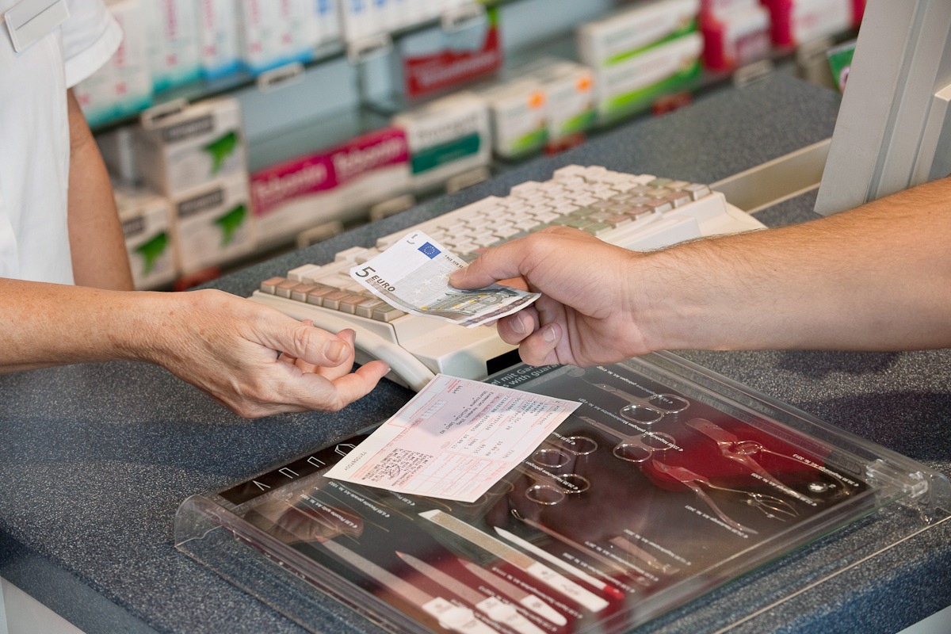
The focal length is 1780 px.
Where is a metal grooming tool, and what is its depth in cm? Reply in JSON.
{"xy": [750, 496], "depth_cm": 113.1}
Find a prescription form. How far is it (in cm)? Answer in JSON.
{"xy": [453, 439], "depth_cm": 121.4}
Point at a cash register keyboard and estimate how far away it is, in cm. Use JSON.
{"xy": [490, 227], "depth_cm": 144.6}
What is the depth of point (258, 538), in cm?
113.4
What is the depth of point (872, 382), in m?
1.291
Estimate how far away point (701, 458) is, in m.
1.169
